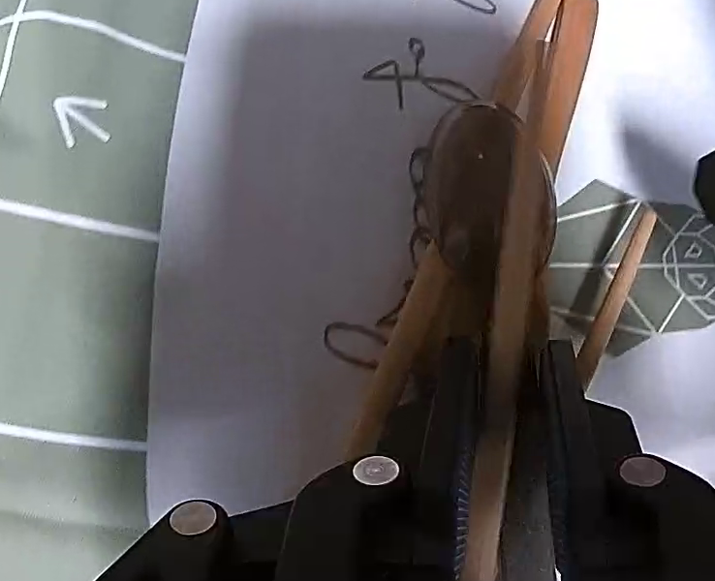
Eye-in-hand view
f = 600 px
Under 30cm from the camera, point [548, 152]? yep
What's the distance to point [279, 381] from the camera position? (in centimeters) 13.3cm
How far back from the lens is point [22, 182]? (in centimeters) 11.9cm
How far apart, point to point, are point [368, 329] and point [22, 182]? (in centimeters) 8.7cm
